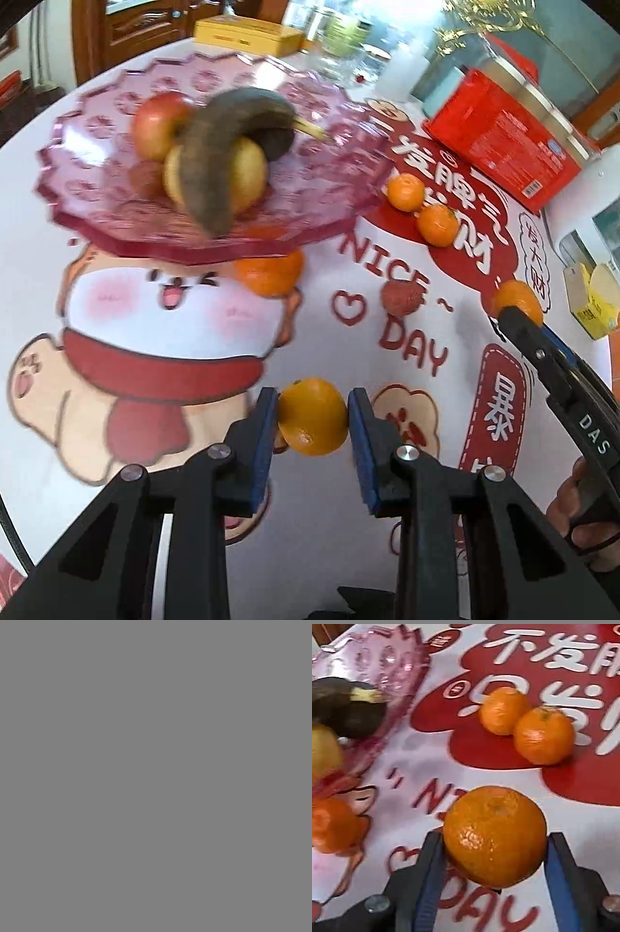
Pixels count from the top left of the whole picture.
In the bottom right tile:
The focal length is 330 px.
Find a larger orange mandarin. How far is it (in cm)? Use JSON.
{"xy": [495, 836], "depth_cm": 10.6}
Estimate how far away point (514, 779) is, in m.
0.250
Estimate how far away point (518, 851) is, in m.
0.105
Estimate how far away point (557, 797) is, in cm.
23.0
